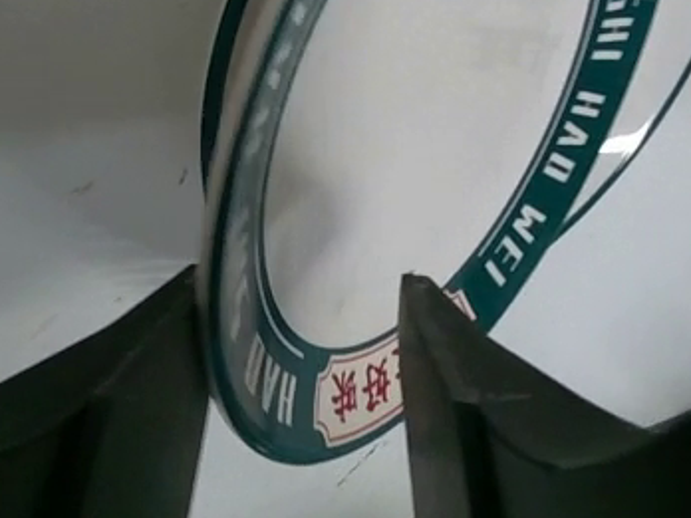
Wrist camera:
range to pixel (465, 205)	23.3 cm
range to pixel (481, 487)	7.4 cm
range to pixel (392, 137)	20.2 cm
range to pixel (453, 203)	22.9 cm
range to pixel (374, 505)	36.9 cm
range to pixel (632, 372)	46.9 cm
